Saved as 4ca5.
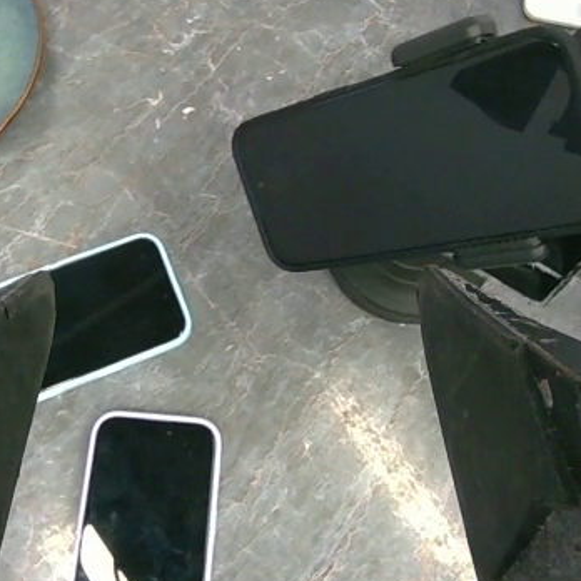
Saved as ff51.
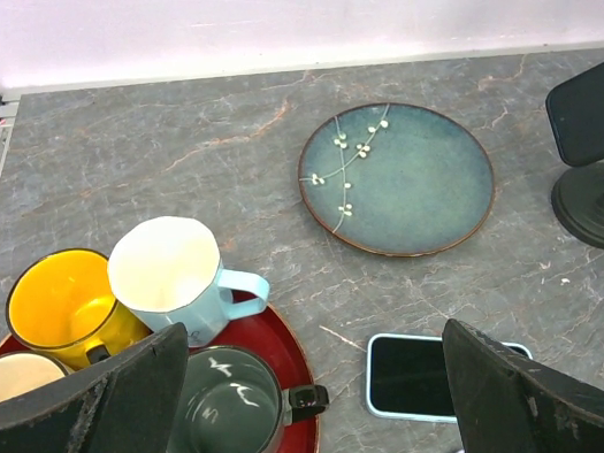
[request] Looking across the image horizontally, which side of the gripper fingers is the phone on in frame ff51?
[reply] right
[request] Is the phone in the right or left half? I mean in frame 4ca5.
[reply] left
